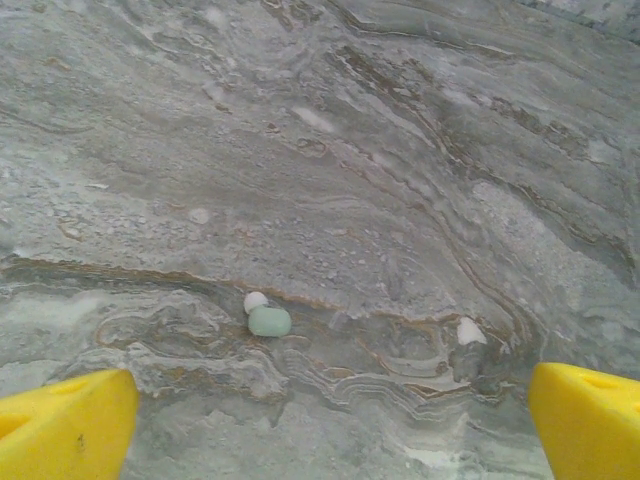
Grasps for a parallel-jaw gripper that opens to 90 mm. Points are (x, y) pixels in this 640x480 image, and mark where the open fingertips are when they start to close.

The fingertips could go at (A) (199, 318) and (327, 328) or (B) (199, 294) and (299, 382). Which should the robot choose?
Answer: A

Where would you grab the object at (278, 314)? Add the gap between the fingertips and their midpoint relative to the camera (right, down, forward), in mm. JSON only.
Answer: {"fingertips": [[229, 287], [303, 346]], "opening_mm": 49, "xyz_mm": [-31, 40, 205]}

